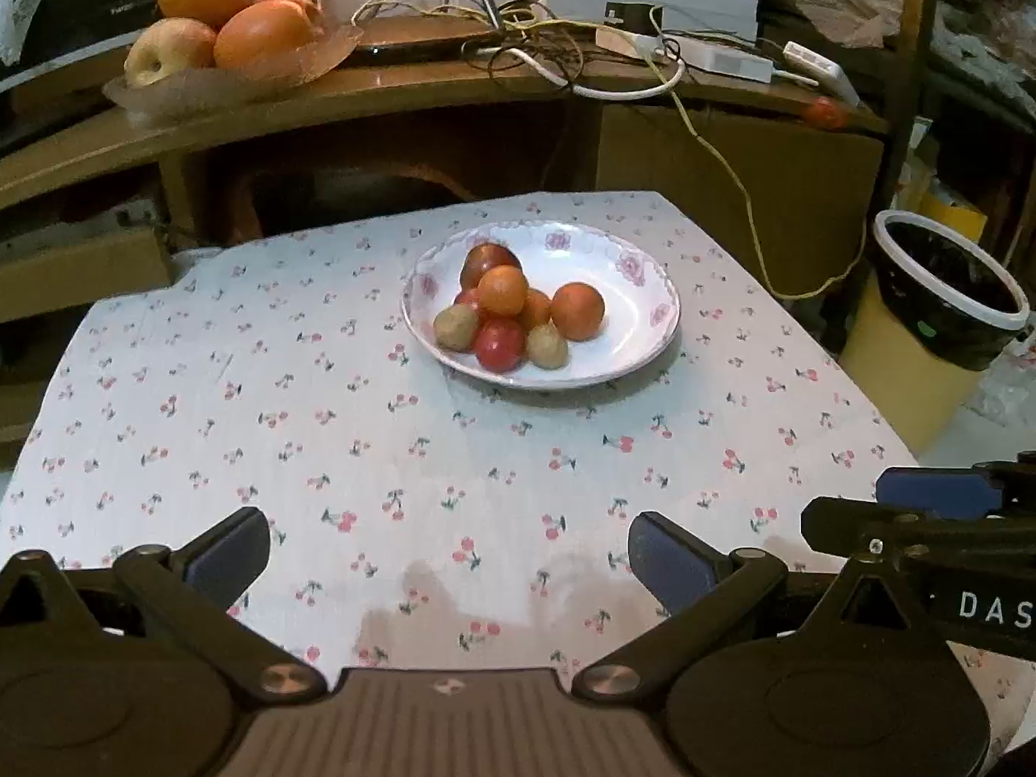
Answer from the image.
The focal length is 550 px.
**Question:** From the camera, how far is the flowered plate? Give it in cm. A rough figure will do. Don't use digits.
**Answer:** Forty-one centimetres

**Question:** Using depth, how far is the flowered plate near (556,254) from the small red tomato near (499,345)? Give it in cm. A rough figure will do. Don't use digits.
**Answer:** Thirteen centimetres

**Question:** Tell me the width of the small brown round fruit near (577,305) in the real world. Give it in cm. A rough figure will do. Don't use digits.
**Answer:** Three centimetres

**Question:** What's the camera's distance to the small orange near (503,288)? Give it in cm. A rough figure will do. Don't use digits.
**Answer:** Thirty-two centimetres

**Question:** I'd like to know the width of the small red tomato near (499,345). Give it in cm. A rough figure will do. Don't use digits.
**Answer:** Three centimetres

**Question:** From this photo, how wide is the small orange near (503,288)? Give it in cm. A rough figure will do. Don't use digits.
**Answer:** Three centimetres

